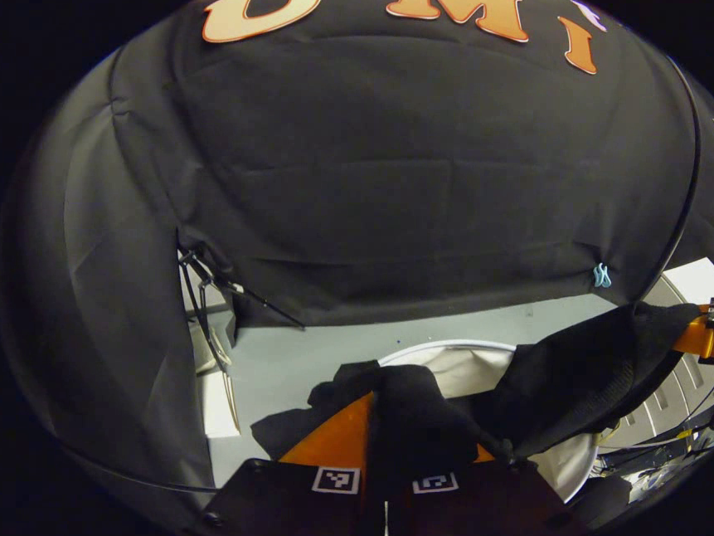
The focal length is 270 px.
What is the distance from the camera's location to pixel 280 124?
1.607 ft

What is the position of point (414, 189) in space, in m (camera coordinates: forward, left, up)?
(0.647, -0.143, 0.232)

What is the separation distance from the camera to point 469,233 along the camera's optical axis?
75.4cm

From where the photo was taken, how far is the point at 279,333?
3.203 feet

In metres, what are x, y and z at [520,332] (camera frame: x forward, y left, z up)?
(0.879, -0.643, -0.287)

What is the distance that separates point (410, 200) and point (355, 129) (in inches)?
10.10

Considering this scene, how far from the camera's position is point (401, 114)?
0.509 meters

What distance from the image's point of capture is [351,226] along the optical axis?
0.723 m

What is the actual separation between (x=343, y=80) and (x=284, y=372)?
3.117 feet

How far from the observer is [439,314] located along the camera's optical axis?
1.005m

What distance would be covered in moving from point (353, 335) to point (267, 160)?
72.4cm

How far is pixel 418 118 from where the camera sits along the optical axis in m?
0.514

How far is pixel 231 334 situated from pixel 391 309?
636 millimetres

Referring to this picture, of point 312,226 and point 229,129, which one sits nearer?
point 229,129

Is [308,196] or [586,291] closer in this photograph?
[308,196]

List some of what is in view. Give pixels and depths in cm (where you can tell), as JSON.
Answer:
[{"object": "hamper", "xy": [467, 367], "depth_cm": 41.8}, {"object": "garment", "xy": [421, 413]}, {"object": "plain grey floor", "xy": [288, 363], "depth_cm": 83.2}]

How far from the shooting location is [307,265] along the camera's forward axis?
0.817 meters
